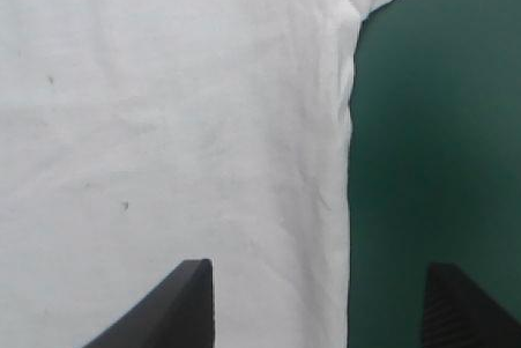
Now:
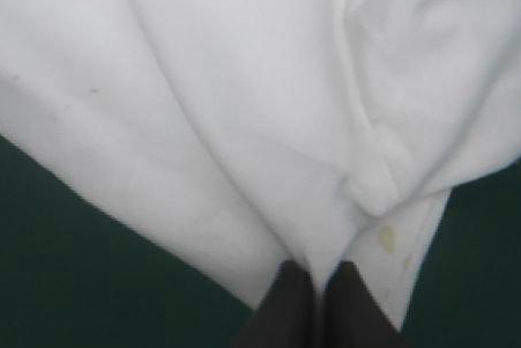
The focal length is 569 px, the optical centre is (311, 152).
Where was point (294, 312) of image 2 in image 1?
on the gripper
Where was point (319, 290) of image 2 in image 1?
on the gripper
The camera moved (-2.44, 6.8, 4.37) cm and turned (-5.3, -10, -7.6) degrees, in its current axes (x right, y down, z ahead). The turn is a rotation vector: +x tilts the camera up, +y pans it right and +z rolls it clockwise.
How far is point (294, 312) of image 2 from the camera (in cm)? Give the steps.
In image 1: it moves with the camera, so can't triangulate
Depth by eye ~ 9.4 cm
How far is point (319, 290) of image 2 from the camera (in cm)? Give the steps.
In image 1: it moves with the camera, so can't triangulate
Depth by eye ~ 10.4 cm
